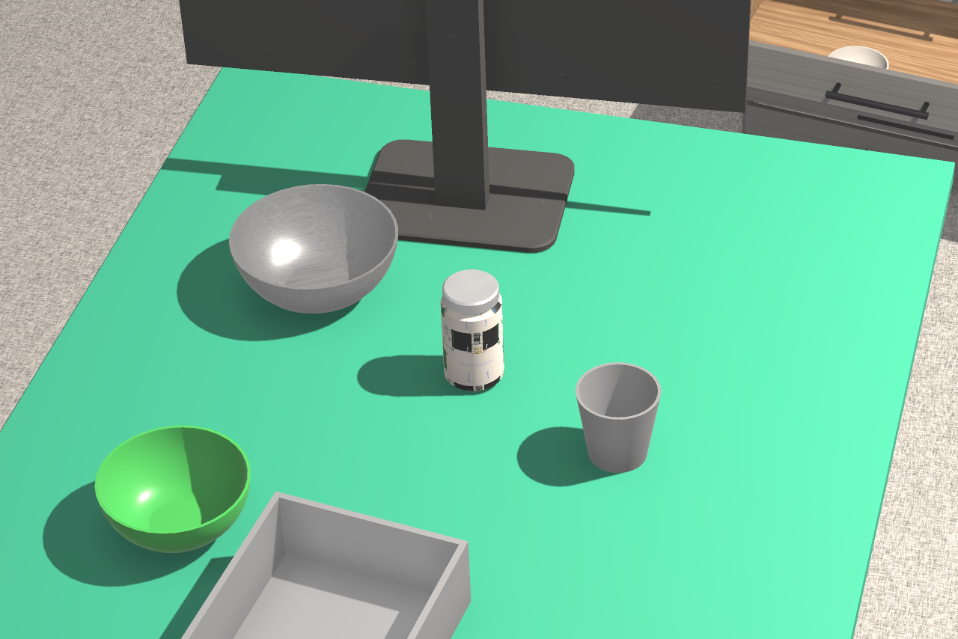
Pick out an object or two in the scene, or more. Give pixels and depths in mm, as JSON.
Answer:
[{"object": "monitor", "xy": [474, 61], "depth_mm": 2614}, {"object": "bowl", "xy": [314, 246], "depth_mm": 2694}]

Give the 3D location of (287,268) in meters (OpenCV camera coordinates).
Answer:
(-0.203, -0.053, 2.677)

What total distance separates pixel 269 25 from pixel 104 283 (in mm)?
323

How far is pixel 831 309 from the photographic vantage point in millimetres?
2610

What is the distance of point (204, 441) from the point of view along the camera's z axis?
2416 millimetres

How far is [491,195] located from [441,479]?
436 mm

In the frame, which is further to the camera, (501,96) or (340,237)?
(501,96)

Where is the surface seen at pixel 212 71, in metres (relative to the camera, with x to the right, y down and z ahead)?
(-0.465, -0.433, 4.428)

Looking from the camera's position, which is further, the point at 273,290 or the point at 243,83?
the point at 243,83

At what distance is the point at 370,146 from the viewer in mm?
2850

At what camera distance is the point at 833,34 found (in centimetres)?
397.5

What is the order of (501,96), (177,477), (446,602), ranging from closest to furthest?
(446,602), (177,477), (501,96)

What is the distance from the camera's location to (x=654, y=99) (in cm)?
263.3

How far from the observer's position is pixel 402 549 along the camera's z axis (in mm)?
2293

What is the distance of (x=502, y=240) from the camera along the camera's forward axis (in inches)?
106.17

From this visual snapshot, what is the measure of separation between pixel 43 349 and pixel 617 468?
165.1 centimetres

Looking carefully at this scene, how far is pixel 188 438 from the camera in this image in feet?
7.93

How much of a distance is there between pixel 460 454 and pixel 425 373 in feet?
0.41
